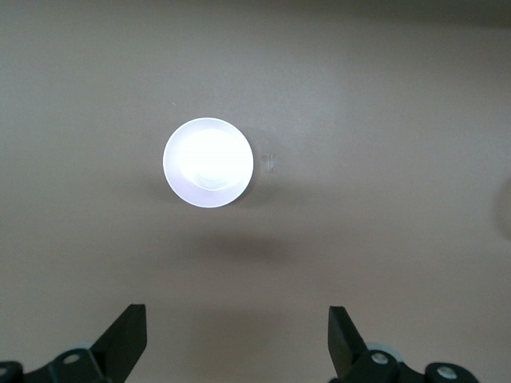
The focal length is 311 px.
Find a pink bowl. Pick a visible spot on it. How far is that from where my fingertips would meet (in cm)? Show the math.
Where the fingertips would meet: at (238, 311), depth ≈ 16.4 cm
Pink bowl: at (208, 164), depth ≈ 44.9 cm
Forward = object depth - fingertip depth = 44.9 - 16.4 = 28.5 cm
Right of the fingertips ≈ -6.1 cm
Down from the fingertips ≈ -10.7 cm
Total distance = √(forward² + right² + down²) = √(28.5² + (-6.1)² + (-10.7)²) = 31.0 cm
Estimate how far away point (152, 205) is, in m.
0.462
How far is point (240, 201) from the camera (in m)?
0.465
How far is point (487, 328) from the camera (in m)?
0.506
